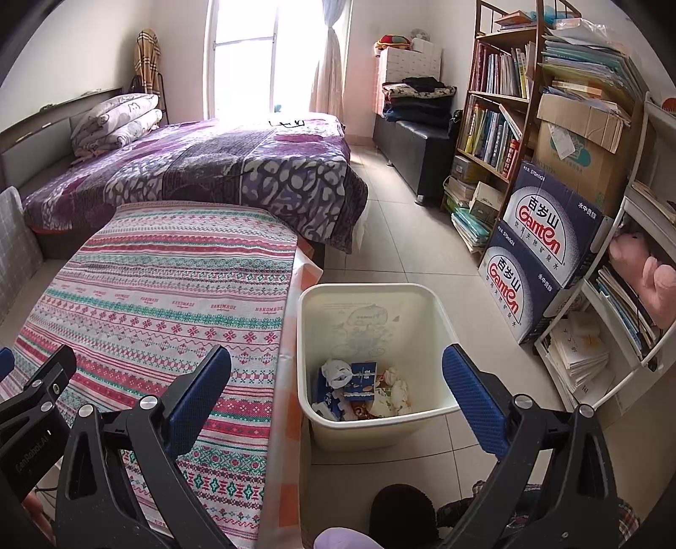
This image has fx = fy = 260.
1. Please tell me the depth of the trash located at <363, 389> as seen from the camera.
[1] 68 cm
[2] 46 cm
2
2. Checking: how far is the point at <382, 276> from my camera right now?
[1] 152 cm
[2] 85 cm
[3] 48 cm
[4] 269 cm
2
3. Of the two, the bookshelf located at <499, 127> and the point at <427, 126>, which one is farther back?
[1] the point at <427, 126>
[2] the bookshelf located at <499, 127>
1
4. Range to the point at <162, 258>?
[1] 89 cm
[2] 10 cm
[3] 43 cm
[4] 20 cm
3
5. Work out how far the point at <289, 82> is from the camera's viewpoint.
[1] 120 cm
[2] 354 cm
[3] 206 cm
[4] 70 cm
3
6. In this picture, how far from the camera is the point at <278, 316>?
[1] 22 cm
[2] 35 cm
2
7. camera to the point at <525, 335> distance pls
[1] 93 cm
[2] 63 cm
2
